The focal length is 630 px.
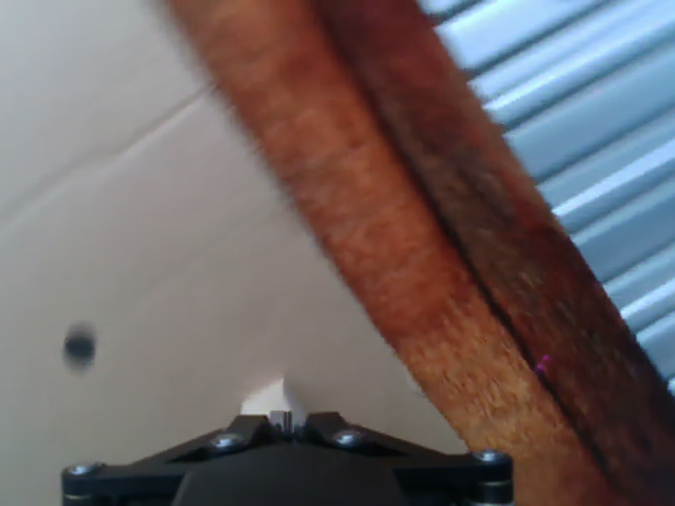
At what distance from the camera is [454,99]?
400 millimetres

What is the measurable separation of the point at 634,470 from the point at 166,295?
0.324 m

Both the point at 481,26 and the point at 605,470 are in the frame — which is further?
the point at 605,470

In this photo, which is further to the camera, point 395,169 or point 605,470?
point 605,470

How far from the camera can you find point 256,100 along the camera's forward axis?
392 mm

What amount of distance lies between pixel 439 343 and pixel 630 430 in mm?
138

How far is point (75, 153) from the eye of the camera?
1.257 ft

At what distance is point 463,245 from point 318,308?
3.95 inches

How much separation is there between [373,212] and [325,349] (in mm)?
92

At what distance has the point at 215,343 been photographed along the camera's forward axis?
0.398 m

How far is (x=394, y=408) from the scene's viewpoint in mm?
411

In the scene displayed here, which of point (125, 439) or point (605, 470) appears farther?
point (605, 470)

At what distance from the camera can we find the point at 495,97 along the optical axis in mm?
402

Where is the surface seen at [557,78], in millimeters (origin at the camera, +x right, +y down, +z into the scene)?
(136, -108, 403)

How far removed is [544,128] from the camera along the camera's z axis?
406mm

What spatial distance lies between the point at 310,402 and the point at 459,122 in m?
0.200

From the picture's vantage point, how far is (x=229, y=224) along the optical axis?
392 mm

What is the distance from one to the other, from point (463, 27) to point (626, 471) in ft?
1.000

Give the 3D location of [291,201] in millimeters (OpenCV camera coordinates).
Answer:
(-29, -32, 399)

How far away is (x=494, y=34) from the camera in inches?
15.67

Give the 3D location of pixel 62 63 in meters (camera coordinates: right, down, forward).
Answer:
(-0.168, -0.115, 0.379)
